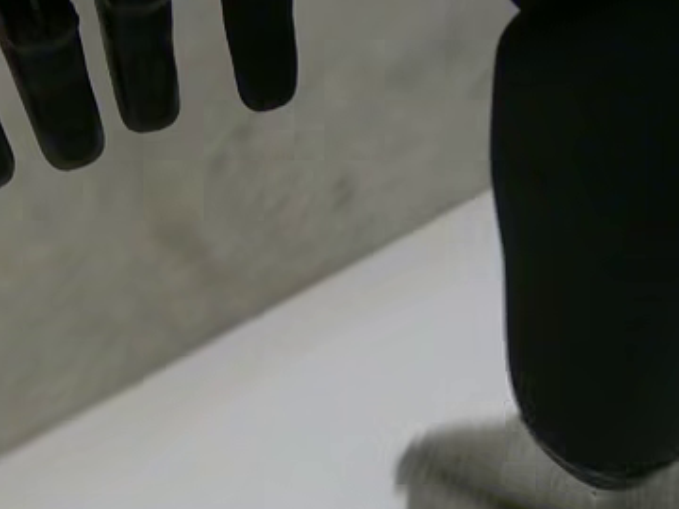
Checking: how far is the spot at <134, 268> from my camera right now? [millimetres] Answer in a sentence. Along the camera's viewing axis, the spot at <134, 268> is 660 mm out.
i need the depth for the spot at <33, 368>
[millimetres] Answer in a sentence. In this image, the depth of the spot at <33, 368> is roughly 613 mm.
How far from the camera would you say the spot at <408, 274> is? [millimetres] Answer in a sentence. The distance between the lens and the spot at <408, 274> is 667 mm.
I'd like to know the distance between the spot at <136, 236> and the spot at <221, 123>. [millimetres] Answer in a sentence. distance from the spot at <136, 236> to the spot at <221, 123> is roughly 136 mm
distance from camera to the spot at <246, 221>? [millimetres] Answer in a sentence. Looking through the camera, the spot at <246, 221> is about 716 mm away.
